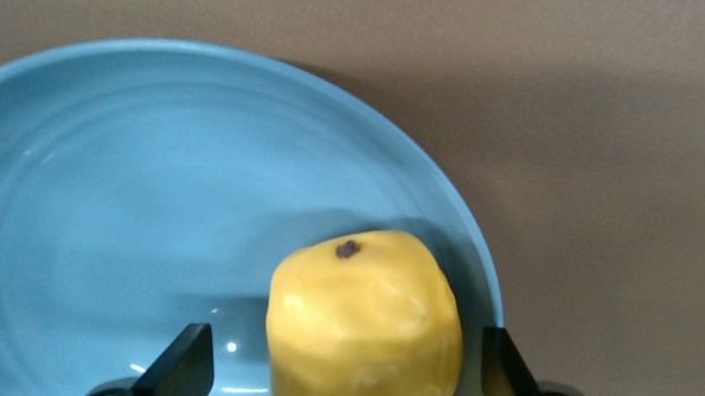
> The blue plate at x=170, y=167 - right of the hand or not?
no
